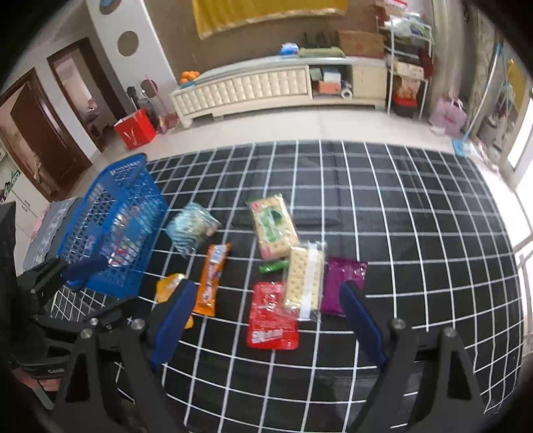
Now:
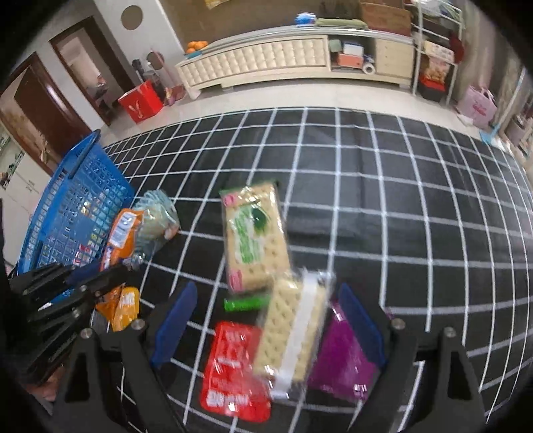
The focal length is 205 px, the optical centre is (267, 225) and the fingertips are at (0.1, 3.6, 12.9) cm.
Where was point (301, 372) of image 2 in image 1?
[315, 303]
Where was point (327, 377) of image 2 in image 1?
[332, 306]
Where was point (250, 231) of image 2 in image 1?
[272, 223]
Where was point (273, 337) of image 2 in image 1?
[295, 281]
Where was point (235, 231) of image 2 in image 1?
[261, 225]
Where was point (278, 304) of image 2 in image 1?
[295, 261]
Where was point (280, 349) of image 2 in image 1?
[300, 287]
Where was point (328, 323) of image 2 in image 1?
[327, 273]
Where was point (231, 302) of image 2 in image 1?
[264, 267]
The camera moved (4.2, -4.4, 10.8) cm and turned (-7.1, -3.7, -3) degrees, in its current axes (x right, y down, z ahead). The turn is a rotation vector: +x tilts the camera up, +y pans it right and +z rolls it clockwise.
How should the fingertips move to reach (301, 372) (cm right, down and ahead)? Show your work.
Same point in image 1: (315, 303)
Lens distortion: too large to triangulate
Depth by eye ≈ 12.3 cm
Right of the camera ≈ 2.5 cm
Down from the camera ≈ 11.0 cm
From the fingertips = (right, down, depth) - fingertips = (2.5, 11.0, 12.3) - (0.1, 3.6, 12.9) = (2.4, 7.4, -0.6) cm
Is that point where the fingertips would close? no
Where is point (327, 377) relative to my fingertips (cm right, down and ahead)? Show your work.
Same point in image 1: (332, 306)
Lens distortion: too large to triangulate
Depth by eye ≈ 12.0 cm
Right of the camera ≈ 4.6 cm
Down from the camera ≈ 11.7 cm
From the fingertips = (right, down, depth) - fingertips = (4.6, 11.7, 12.0) - (0.1, 3.6, 12.9) = (4.5, 8.1, -0.9) cm
Is that point where the fingertips would close? no
